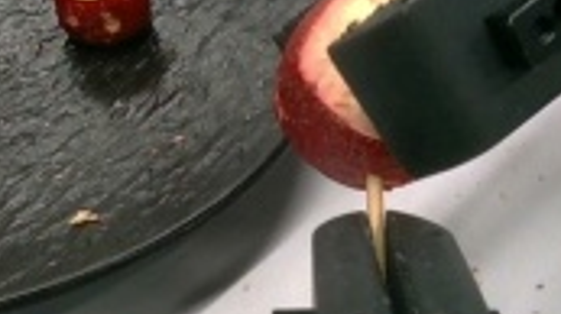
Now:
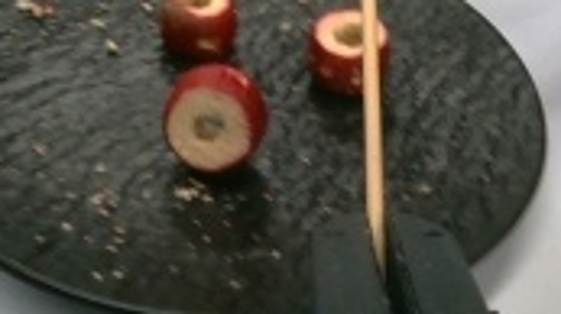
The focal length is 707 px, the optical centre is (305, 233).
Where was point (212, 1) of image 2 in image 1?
out of view
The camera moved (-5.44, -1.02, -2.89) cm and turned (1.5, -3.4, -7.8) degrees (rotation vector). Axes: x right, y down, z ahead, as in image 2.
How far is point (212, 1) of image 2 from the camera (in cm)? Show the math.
Match in image 1: out of view, so can't triangulate
Depth by eye ≈ 25.2 cm
